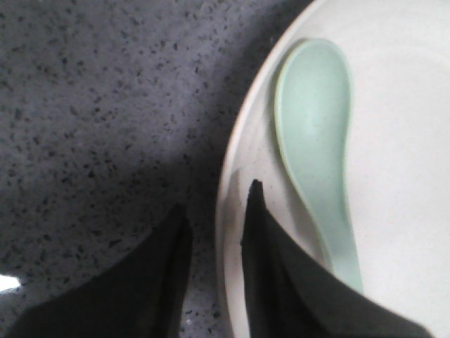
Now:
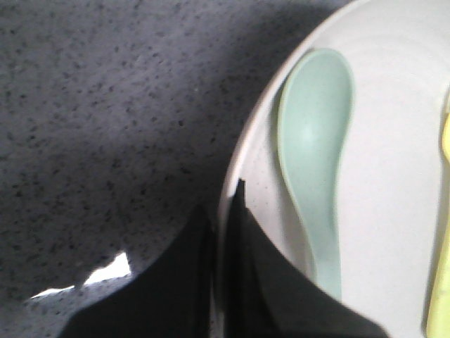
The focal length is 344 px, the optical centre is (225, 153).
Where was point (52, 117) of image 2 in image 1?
[116, 85]
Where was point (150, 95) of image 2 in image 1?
[221, 49]
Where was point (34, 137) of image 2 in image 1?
[100, 110]
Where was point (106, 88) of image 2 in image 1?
[172, 45]
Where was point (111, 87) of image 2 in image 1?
[177, 44]
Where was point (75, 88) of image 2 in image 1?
[138, 48]
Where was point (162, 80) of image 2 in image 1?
[234, 30]
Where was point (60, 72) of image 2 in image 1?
[120, 30]
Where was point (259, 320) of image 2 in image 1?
on the gripper
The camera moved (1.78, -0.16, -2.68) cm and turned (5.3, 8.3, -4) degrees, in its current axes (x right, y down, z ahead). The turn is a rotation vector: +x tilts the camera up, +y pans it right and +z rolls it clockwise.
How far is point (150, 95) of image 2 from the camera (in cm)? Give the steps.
Same point in image 1: (221, 49)
Lens distortion: small
Corrected for the turn = (221, 49) rotated by (-5.3, -8.3, 4) degrees = (178, 80)
Parallax in x = 178 - 150 = 28 px
Pixels from centre = 178 - 225 = -47 px
Depth = (focal length × move right - pixels from centre × move ahead) / parallax = (344 × 1.78 - (-47) × (-2.68)) / 28 = (612.32 - 125.96) / 28 = 486.36 / 28 = 17.4 cm
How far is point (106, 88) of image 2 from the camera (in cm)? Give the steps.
Same point in image 1: (172, 45)
Lens distortion: small
Corrected for the turn = (172, 45) rotated by (-5.3, -8.3, 4) degrees = (128, 71)
Parallax in x = 128 - 106 = 22 px
Pixels from centre = 128 - 225 = -97 px
Depth = (focal length × move right - pixels from centre × move ahead) / parallax = (344 × 1.78 - (-97) × (-2.68)) / 22 = (612.32 - 259.96) / 22 = 352.36 / 22 = 16.0 cm
